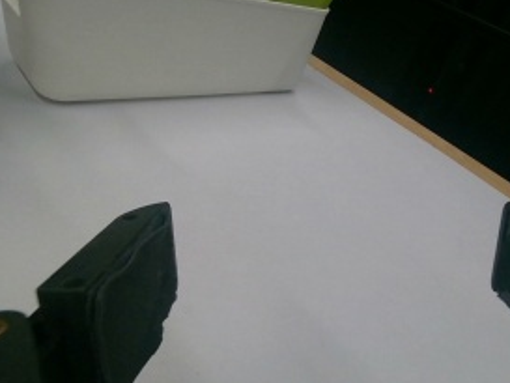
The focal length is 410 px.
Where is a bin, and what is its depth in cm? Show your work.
Pixel: (165, 49)
Opposite edges: (8, 38), (316, 38)
Size in pixels = 316 - 8 = 308 px
Physical size: about 26.6 cm
Depth = focal length * physical size / size in pixels = 410 * 26.6 / 308 = 35.4 cm
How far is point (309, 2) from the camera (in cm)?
42.2
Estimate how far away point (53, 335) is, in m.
0.062
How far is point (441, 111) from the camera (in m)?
1.713
